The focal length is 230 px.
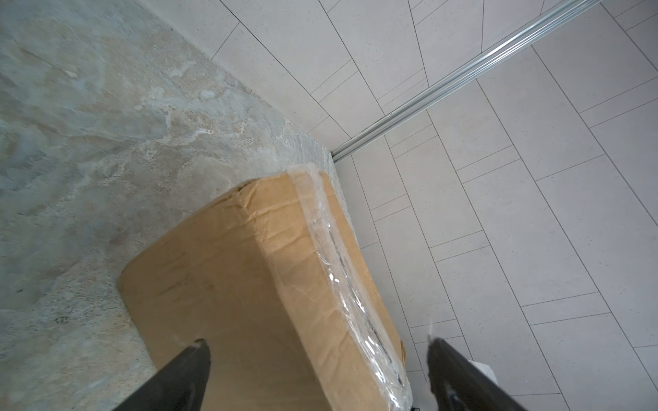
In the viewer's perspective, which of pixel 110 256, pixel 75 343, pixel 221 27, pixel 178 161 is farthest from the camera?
pixel 221 27

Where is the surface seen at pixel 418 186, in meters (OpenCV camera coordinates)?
(0.294, -0.088, 0.668)

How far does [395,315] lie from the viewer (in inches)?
25.90

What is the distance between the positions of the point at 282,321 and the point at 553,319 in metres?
0.653

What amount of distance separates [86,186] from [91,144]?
4.3 centimetres

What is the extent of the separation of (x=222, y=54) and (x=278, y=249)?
18.45 inches

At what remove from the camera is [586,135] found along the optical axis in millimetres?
495

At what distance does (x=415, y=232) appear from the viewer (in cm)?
65.8

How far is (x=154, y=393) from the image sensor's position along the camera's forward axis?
66 millimetres

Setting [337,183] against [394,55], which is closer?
[394,55]

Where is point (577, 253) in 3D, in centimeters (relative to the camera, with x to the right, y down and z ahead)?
(54.6, 6.7, 48.1)

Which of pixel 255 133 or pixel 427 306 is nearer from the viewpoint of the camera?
pixel 255 133

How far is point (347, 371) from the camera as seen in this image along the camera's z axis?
13.8 cm

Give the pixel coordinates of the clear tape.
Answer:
(341, 285)

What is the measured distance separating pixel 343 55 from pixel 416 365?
2.438 ft

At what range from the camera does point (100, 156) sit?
215 mm

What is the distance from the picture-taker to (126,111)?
25.1 centimetres

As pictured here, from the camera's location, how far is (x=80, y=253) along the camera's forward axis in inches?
7.05
